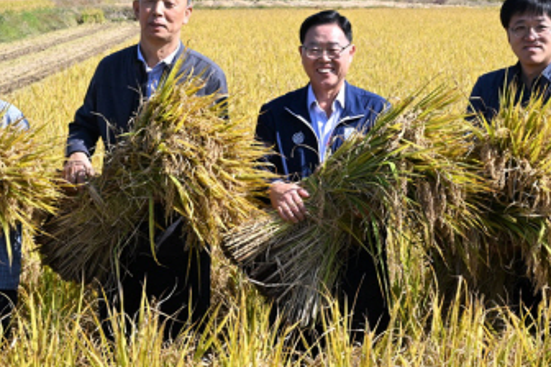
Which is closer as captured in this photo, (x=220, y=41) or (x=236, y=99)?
(x=236, y=99)

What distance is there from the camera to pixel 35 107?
28.7 feet

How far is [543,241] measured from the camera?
274 centimetres

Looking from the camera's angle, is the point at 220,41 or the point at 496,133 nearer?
the point at 496,133

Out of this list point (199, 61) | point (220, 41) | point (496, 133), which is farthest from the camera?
point (220, 41)

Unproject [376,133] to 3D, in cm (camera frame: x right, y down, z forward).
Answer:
(31, -15, 278)

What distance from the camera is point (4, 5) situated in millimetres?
31040

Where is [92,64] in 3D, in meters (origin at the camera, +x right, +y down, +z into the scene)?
(-2.98, -1.95, 14.84)

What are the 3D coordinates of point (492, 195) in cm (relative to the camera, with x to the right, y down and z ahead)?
(68, 4, 279)

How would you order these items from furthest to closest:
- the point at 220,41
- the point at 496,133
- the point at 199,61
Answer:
the point at 220,41 > the point at 199,61 > the point at 496,133

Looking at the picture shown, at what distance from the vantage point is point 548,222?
2705 millimetres

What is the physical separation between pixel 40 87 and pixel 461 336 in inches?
348

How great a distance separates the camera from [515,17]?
10.7 ft

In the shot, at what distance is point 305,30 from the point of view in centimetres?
315

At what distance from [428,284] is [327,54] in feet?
2.77

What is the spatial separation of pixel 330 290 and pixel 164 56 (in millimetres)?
1031

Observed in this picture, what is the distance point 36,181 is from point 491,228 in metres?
1.44

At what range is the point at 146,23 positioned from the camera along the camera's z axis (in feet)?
10.3

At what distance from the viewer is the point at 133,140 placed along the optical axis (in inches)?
109

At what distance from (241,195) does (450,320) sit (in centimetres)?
78

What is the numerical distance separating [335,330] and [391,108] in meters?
0.70

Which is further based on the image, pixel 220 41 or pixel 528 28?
pixel 220 41

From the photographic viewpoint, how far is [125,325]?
3106 mm
